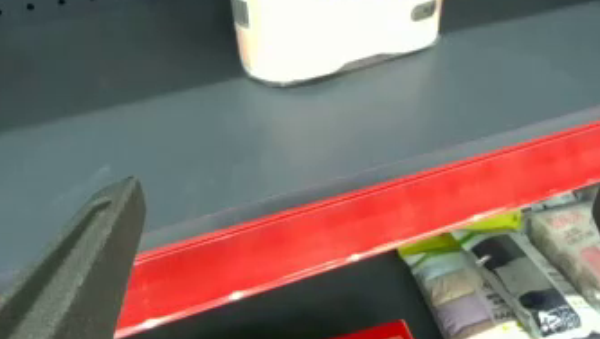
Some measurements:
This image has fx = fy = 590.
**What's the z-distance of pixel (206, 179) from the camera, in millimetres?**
342

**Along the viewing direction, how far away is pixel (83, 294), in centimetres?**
9.5

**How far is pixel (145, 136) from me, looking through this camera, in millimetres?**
386

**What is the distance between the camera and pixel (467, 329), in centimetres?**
70.9

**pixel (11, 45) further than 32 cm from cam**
yes

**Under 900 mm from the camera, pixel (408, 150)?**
yes

